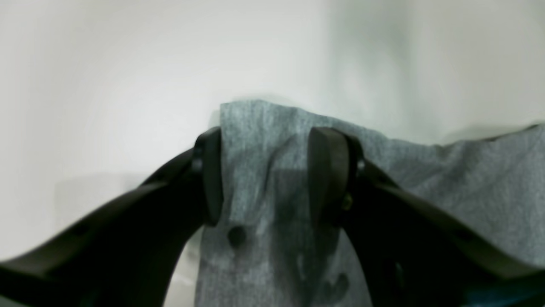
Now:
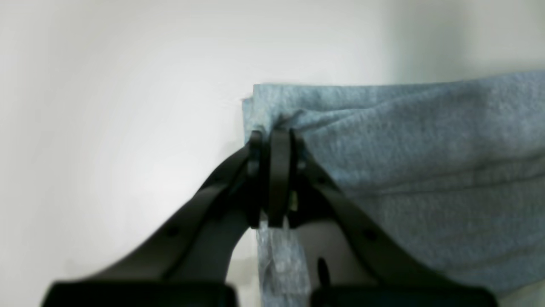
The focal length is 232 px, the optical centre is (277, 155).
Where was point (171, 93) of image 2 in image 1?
out of view
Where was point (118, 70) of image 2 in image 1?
out of view
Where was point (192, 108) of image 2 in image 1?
out of view
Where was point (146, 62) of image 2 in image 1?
out of view
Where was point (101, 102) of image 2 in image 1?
out of view
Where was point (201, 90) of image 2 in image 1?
out of view
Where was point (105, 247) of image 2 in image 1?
out of view
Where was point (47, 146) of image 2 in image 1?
out of view
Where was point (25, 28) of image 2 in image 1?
out of view
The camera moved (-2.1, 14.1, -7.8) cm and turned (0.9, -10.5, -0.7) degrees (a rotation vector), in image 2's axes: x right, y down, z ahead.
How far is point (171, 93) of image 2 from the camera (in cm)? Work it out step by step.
Match in image 1: out of view, so can't triangulate
Depth: about 19.8 cm
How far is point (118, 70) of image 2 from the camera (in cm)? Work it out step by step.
Match in image 1: out of view, so can't triangulate
Depth: about 19.6 cm
